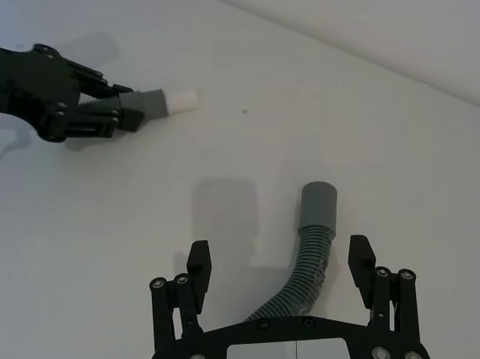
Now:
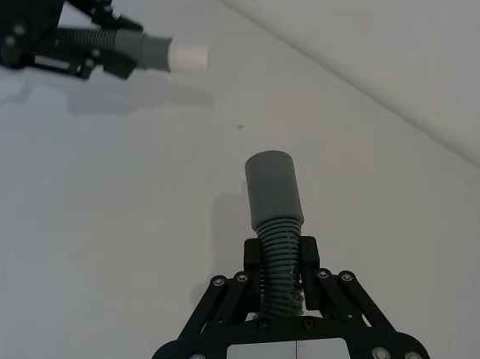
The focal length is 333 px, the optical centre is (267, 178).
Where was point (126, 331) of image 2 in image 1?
hidden
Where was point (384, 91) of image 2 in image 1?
[374, 48]
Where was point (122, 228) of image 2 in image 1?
[164, 241]
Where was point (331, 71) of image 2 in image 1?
[317, 38]
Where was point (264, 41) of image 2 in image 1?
[244, 21]
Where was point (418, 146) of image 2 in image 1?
[422, 97]
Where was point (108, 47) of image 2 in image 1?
moved
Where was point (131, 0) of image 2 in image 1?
[96, 3]
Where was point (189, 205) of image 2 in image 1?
[222, 203]
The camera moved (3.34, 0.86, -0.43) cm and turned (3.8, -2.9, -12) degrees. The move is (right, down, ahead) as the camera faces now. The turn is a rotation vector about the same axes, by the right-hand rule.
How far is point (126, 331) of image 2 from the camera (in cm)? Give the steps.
In image 1: hidden, so can't triangulate
Estimated depth: about 19.2 cm
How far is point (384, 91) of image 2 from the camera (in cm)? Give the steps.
In image 1: (374, 48)
Lens distortion: small
With the camera's turn undone = (374, 48) rotated by (-3.8, 2.9, 12) degrees = (413, 97)
Disparity in x = 413 - 384 = 29 px
Pixels from centre = 413 - 267 = 146 px
Depth = (focal length * move right - pixels from centre * move ahead) / disparity = (333 * 3.34 - 146 * (-0.43)) / 29 = (1112.22 - (-62.78)) / 29 = 1175 / 29 = 40.5 cm
